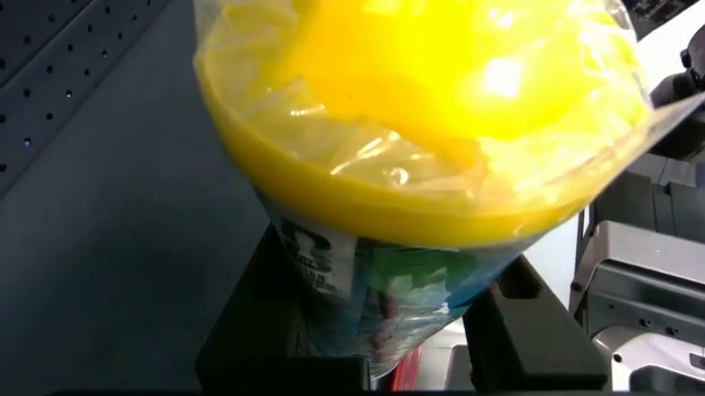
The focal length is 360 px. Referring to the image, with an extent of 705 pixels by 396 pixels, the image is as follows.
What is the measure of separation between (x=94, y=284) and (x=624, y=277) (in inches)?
19.44

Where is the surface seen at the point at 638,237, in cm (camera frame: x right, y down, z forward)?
(32.3, 3.6, 40.4)

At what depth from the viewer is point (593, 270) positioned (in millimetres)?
402

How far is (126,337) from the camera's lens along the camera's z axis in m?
0.222

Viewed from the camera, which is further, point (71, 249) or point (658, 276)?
point (658, 276)

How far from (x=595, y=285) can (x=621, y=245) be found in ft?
0.172

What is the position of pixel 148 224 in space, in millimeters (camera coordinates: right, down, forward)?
(-145, 14, 257)

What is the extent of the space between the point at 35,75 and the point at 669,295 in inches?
24.19

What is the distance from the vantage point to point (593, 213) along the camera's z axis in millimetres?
431

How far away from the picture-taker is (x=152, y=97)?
31.3cm

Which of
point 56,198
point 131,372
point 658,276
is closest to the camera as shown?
point 131,372

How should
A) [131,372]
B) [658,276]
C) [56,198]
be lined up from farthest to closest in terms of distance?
1. [658,276]
2. [56,198]
3. [131,372]

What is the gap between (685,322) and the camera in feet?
1.266

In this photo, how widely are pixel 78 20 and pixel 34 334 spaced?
0.762 ft

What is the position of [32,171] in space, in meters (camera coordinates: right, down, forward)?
(-0.237, -0.025, 0.267)

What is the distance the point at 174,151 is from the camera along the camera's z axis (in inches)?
11.34

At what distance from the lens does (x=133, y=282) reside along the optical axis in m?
0.238

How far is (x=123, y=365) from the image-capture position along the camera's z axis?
214mm

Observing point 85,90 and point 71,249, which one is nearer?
point 71,249

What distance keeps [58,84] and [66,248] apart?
0.130m

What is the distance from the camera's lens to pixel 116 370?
0.213 meters

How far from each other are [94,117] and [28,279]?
0.137m

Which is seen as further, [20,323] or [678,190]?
[678,190]
